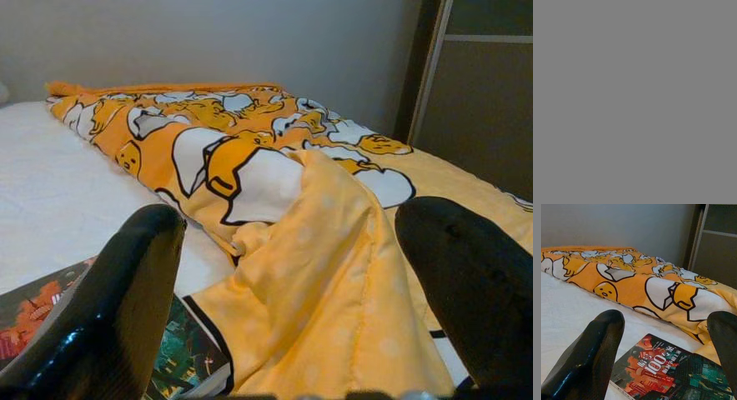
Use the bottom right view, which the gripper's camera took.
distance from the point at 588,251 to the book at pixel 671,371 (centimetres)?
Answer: around 94.1 centimetres
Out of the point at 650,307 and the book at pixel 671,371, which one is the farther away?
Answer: the point at 650,307
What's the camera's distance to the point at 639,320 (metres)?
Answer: around 0.463 metres
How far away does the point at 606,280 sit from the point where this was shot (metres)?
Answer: around 0.560 metres
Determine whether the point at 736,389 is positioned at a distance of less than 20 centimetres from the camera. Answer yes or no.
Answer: yes
